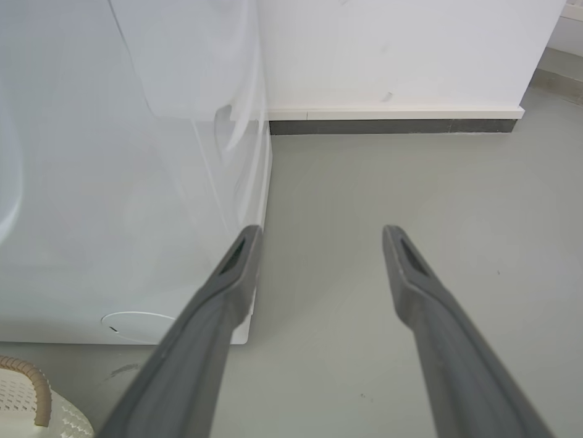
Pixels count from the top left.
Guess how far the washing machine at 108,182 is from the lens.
The camera is 21.5 centimetres from the washing machine at 108,182.
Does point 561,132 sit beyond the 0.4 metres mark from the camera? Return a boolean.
true
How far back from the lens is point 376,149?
About 79.9 centimetres.
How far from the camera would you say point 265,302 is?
Estimated at 52.0 centimetres.
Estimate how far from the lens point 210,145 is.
It's 28.8 centimetres away.
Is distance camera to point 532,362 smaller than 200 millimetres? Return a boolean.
false
